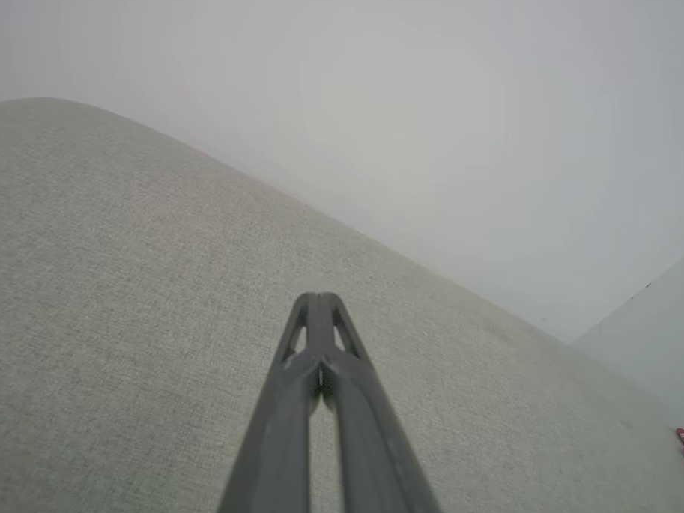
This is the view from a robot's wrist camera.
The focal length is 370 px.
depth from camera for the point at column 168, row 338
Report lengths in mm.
Depth: 197mm.
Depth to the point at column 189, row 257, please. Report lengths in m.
About 0.250m from the camera.
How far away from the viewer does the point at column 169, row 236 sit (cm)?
Close to 25.7cm.
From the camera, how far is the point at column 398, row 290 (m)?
Estimated at 0.349m.
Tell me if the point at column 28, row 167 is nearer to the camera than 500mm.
Yes.
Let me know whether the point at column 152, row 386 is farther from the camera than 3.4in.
Yes.
